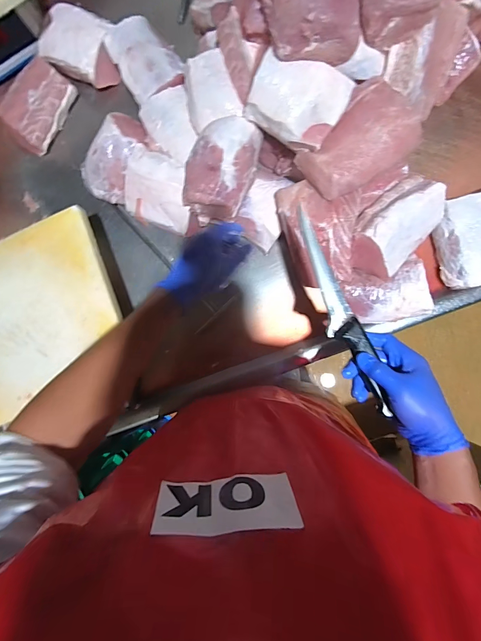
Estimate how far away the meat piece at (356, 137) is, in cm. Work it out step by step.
Opposite edges: (404, 97), (318, 193)
Real size across the line of sight ≈ 20.3 cm
Size in pixels = √((404 - 318)² + (193 - 97)²) = 129 px
Focal length ≈ 340 px
Depth = focal length · real size / size in pixels = 340 · 20.3 / 129 = 53.5 cm
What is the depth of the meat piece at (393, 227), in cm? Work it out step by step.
Opposite edges: (433, 181), (355, 269)
Real size across the line of sight ≈ 20.1 cm
Size in pixels = √((433 - 355)² + (269 - 181)²) = 118 px
Depth = focal length · real size / size in pixels = 340 · 20.1 / 118 = 57.9 cm
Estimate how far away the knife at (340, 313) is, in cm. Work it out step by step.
Opposite edges: (301, 235), (392, 417)
Real size across the line of sight ≈ 27.7 cm
Size in pixels = √((392 - 301)² + (417 - 235)²) = 203 px
Depth = focal length · real size / size in pixels = 340 · 27.7 / 203 = 46.4 cm
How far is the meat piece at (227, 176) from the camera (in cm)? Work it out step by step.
Opposite edges: (247, 120), (197, 219)
Real size across the line of sight ≈ 19.7 cm
Size in pixels = √((247 - 197)² + (219 - 120)²) = 111 px
Depth = focal length · real size / size in pixels = 340 · 19.7 / 111 = 60.3 cm
